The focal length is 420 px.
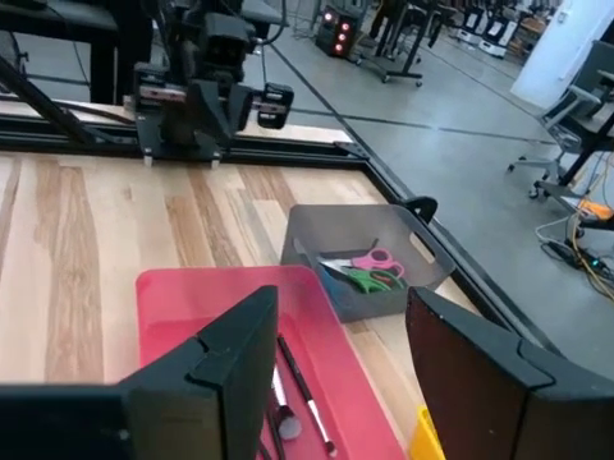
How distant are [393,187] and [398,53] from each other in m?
5.385

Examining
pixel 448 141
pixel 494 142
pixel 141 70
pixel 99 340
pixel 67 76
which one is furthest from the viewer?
pixel 494 142

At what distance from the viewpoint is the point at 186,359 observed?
0.066 metres

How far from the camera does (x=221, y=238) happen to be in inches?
22.22

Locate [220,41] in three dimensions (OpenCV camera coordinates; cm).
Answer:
(-9.4, -20.4, 45.0)

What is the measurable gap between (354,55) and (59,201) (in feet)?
17.277

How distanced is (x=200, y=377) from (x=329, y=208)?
0.497m

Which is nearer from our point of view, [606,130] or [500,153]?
[606,130]

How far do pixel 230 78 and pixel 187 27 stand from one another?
0.345 ft

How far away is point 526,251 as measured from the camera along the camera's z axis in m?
2.737

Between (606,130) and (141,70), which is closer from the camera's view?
(141,70)

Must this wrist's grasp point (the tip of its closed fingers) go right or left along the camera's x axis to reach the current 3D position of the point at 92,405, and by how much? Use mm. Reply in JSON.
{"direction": "left", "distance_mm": 28}

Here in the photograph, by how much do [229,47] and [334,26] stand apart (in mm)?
5147

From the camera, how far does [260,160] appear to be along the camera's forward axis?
74.6 cm

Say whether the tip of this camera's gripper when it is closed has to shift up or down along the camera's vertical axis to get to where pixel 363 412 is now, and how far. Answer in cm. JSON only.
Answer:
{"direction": "down", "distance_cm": 14.1}

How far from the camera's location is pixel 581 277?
2.675m

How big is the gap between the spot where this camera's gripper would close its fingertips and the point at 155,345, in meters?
0.350

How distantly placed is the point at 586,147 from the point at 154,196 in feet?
12.039

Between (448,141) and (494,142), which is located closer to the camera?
(448,141)

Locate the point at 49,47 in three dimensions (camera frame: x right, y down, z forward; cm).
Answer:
(-171.8, -121.5, 275.1)

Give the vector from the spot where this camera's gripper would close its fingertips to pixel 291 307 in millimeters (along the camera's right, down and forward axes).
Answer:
(-29, 70, 372)

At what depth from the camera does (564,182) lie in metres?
3.433

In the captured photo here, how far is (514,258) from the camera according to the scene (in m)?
2.617

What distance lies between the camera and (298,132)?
0.905m

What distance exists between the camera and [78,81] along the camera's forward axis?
8.311ft

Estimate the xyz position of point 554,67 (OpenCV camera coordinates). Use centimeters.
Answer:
(320.2, -211.1, 537.5)

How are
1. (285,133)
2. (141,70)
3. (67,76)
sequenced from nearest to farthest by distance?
(141,70), (285,133), (67,76)
